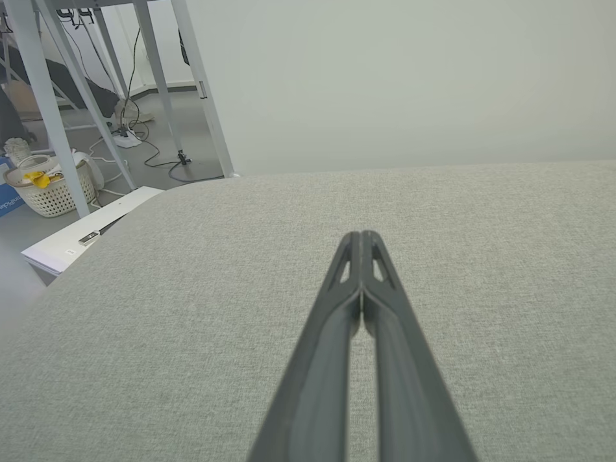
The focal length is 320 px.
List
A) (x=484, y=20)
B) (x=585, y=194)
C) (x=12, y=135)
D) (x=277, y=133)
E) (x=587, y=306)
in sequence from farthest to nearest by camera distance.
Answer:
(x=12, y=135) → (x=277, y=133) → (x=484, y=20) → (x=585, y=194) → (x=587, y=306)

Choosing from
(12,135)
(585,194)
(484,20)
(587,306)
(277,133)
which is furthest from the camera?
(12,135)

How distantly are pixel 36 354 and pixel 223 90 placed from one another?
457 millimetres

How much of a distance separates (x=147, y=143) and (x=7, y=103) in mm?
764

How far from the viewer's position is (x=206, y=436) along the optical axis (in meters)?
0.190

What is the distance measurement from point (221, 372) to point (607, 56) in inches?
26.39

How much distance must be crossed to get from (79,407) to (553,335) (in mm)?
312

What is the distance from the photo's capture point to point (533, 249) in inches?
9.83

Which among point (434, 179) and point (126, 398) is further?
point (434, 179)

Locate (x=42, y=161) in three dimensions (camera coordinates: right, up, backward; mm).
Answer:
(-982, 258, -1259)

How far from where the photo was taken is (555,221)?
273 millimetres

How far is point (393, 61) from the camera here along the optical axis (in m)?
0.485

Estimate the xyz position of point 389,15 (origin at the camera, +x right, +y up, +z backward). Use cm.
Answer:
(12.2, 32.5, -45.1)

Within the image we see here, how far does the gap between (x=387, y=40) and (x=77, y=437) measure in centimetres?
56.2

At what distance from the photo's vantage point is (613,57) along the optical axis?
0.416 meters

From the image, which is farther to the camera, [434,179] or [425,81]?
[425,81]

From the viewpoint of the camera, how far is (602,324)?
0.615 feet

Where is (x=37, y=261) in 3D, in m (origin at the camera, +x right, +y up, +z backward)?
(-0.561, -0.064, -0.713)

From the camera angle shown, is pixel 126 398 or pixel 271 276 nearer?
pixel 126 398

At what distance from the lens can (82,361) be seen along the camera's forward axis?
24.8 cm

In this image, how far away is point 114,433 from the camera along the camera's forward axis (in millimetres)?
202

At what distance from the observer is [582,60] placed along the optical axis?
429 mm

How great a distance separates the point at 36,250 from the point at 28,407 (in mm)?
661
